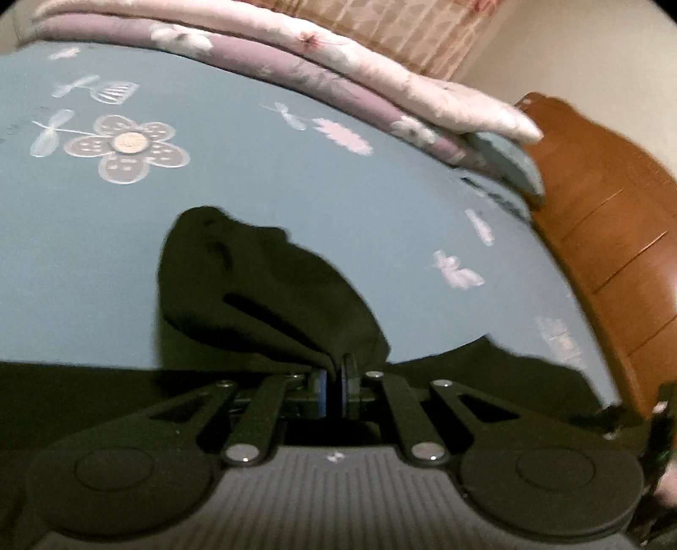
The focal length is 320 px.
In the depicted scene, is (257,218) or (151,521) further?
(257,218)

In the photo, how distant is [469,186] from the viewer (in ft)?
3.10

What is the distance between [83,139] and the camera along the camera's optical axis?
281 millimetres

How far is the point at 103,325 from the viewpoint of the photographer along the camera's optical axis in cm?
18.7

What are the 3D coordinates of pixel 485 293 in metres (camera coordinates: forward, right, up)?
(0.509, 0.267, -0.017)

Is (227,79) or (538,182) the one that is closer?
(227,79)

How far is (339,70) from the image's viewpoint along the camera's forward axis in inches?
29.79

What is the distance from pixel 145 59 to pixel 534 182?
1.33 m

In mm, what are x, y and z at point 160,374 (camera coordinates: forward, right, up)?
(180, -115, -60)

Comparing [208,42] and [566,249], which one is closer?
[208,42]

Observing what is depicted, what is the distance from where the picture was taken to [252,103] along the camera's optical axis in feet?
1.85

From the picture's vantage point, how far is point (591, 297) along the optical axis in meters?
0.80

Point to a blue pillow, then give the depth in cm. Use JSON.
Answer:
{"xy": [507, 161], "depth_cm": 93.4}

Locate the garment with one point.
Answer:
(262, 287)

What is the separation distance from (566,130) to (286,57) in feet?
4.12

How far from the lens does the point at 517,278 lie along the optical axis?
0.65 m

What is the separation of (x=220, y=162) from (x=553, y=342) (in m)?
0.71

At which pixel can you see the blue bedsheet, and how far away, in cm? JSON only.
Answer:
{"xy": [254, 169], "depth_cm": 40.6}

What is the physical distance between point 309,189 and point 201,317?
0.32 m

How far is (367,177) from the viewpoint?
564mm
